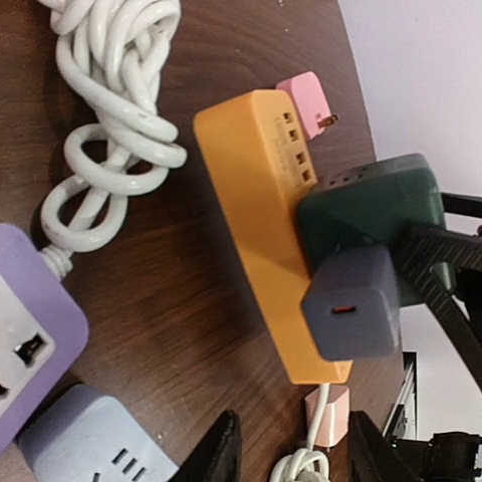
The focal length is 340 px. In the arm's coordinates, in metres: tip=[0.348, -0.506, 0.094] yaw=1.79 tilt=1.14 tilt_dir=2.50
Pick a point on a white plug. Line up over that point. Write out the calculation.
White plug: pixel (86, 439)
Going straight down, the gripper lands at: (136, 384)
Offset right in the picture ≈ -0.039 m
Offset up in the picture ≈ -0.012 m
Picture right, in the arm's axes = (cos(yaw), sin(yaw)) = (cos(1.79), sin(1.79)) = (-0.217, 0.976)
Picture up, in the arm's axes = (-sin(yaw), cos(yaw)) = (-0.976, -0.217)
Move = offset right × picture right + offset up × picture up = -0.039 × (-0.217, 0.976) + (-0.012) × (-0.976, -0.217) = (0.020, -0.035) m
Target = tip + move = (0.348, -0.506) + (0.020, -0.035) = (0.368, -0.541) m
Distance to move = √(0.020² + (-0.035)²) = 0.040 m
Lined up to begin with (within 0.02 m)? 0.040 ≥ 0.02, so no
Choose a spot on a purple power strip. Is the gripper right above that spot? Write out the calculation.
Purple power strip: pixel (4, 248)
Going straight down, the gripper lands at: (136, 384)
Offset right in the picture ≈ -0.070 m
Offset up in the picture ≈ 0.047 m
Picture right, in the arm's axes = (cos(yaw), sin(yaw)) = (cos(1.79), sin(1.79)) = (-0.217, 0.976)
Picture up, in the arm's axes = (-sin(yaw), cos(yaw)) = (-0.976, -0.217)
Move = offset right × picture right + offset up × picture up = -0.070 × (-0.217, 0.976) + 0.047 × (-0.976, -0.217) = (-0.031, -0.079) m
Target = tip + move = (0.348, -0.506) + (-0.031, -0.079) = (0.317, -0.585) m
Distance to move = √((-0.031)² + (-0.079)²) = 0.085 m
Lined up (within 0.02 m)? 0.085 ≥ 0.02, so no
